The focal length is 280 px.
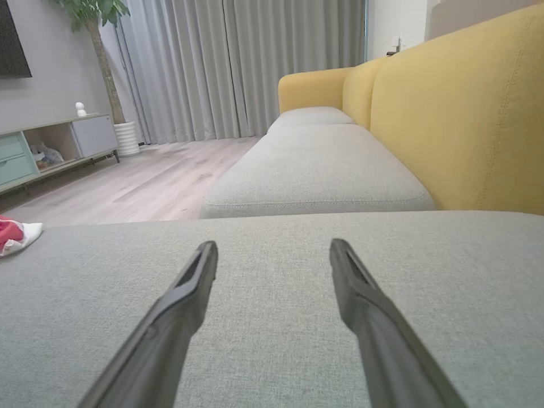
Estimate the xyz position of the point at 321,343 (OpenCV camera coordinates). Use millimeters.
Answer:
(39, 111, 213)

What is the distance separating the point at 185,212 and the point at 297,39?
2.804 m

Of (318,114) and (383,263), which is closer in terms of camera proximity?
(383,263)

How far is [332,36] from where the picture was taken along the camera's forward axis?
332.4cm

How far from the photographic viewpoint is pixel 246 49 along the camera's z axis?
346.9cm

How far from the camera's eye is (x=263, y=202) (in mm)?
641

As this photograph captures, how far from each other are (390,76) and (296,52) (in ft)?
8.511

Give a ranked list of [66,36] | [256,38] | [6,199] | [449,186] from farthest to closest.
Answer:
[256,38], [66,36], [6,199], [449,186]

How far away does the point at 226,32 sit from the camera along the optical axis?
11.232 ft

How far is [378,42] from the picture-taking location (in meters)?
2.645

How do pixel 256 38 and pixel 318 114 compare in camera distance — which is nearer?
pixel 318 114

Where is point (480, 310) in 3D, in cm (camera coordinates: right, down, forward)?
(18.2, 9.2, 23.3)

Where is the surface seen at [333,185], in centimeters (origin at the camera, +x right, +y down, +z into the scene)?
(14.1, -4.2, 64.9)

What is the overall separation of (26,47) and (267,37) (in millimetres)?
2375

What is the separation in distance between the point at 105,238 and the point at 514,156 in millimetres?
725

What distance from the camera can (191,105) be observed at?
3.769 m

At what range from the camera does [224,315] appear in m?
0.247

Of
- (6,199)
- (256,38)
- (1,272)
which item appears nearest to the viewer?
(1,272)

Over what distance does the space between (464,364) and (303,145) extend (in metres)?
0.893

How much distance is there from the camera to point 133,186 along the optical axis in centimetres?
209.0

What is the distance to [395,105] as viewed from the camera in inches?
42.31

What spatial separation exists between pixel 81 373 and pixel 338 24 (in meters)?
3.861

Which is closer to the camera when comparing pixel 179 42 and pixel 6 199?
pixel 6 199
